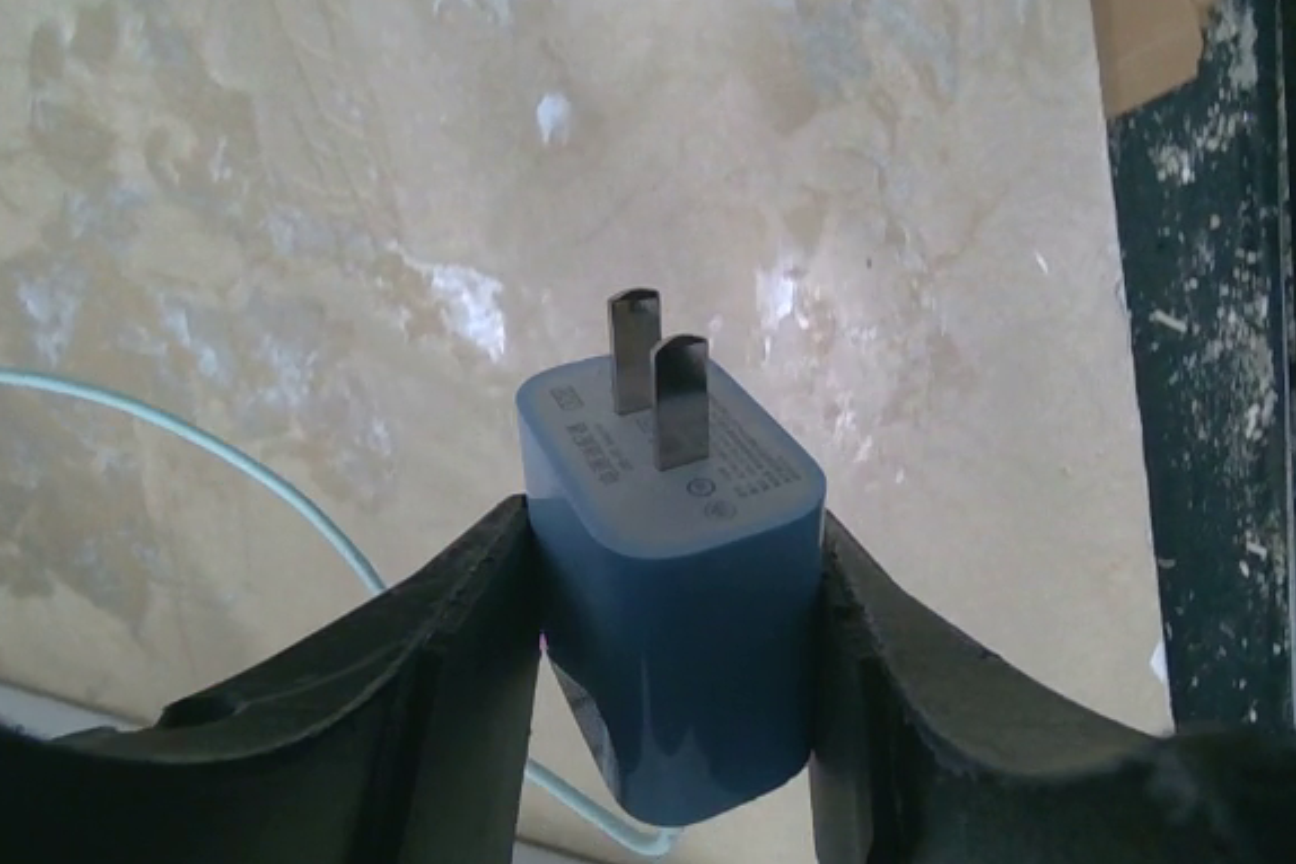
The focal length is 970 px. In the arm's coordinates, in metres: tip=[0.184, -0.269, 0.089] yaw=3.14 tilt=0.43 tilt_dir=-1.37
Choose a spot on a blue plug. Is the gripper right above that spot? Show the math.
Blue plug: at (673, 488)
Where the gripper would land: (674, 521)
Gap right in the picture ≈ 0.004 m
Gap up in the picture ≈ 0.026 m
Picture right, in the arm's axes = (cos(yaw), sin(yaw)) = (cos(3.14), sin(3.14)) = (-1.000, 0.002)
Picture up, in the arm's axes = (-sin(yaw), cos(yaw)) = (-0.002, -1.000)
Move = gap right × picture right + gap up × picture up = 0.004 × (-1.000, 0.002) + 0.026 × (-0.002, -1.000) = (-0.004, -0.026) m
Target = tip + move = (0.184, -0.269) + (-0.004, -0.026) = (0.180, -0.295) m
Distance to move = √((-0.004)² + (-0.026)²) = 0.026 m
Lined up (within 0.02 m)? 0.026 ≥ 0.02, so no
